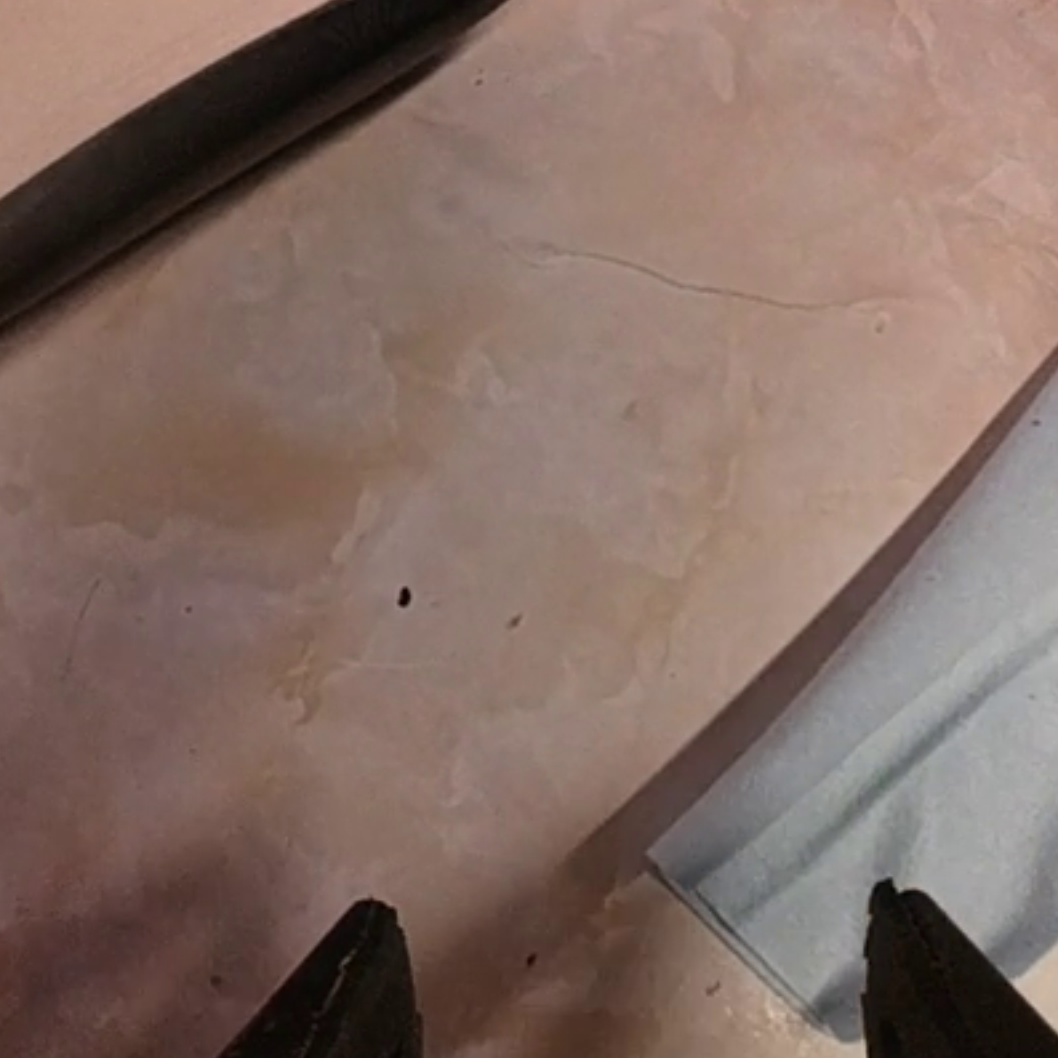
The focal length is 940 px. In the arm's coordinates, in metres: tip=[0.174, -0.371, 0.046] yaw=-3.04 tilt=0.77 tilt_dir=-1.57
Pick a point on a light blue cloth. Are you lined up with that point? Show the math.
Light blue cloth: at (1043, 680)
Spot straight below the gripper: (615, 894)
Gap right in the picture ≈ 0.073 m
Gap up in the picture ≈ 0.030 m
Picture right, in the arm's axes = (cos(yaw), sin(yaw)) = (cos(-3.04), sin(-3.04)) = (-0.995, -0.101)
Picture up, in the arm's axes = (-sin(yaw), cos(yaw)) = (0.101, -0.995)
Move = gap right × picture right + gap up × picture up = 0.073 × (-0.995, -0.101) + 0.030 × (0.101, -0.995) = (-0.070, -0.037) m
New position = tip + move = (0.174, -0.371) + (-0.070, -0.037) = (0.104, -0.408) m
Distance to move = √((-0.070)² + (-0.037)²) = 0.079 m
Lined up (within 0.02 m)? 0.079 ≥ 0.02, so no
